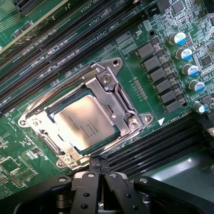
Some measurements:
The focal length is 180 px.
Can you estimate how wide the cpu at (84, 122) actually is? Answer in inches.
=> Roughly 1.7 inches
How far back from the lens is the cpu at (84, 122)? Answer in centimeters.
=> Roughly 14.4 centimeters
